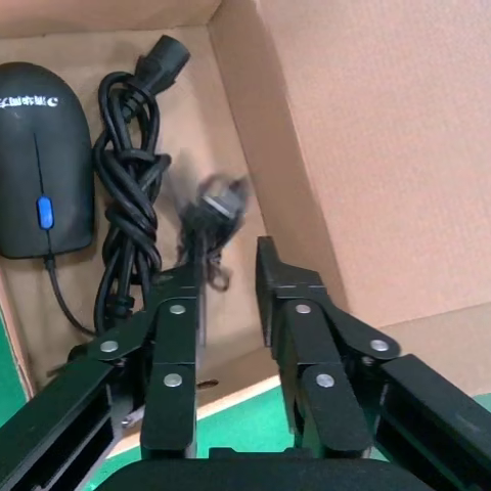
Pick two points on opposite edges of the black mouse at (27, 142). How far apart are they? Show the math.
Physical size ≈ 10.2 cm
Edges: (20, 63), (39, 256)
Size in the image = √((39 - 20)² + (256 - 63)²) = 194 px
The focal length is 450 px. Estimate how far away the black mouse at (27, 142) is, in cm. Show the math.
Distance = focal length × physical size / size in the image = 450 × 10.2 / 194 = 23.7 cm
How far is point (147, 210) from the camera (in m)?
0.246
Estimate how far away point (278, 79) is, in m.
0.276
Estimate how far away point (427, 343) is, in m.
0.260
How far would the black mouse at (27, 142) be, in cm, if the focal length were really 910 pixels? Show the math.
Distance = focal length × physical size / size in the image = 910 × 10.2 / 194 = 47.8 cm
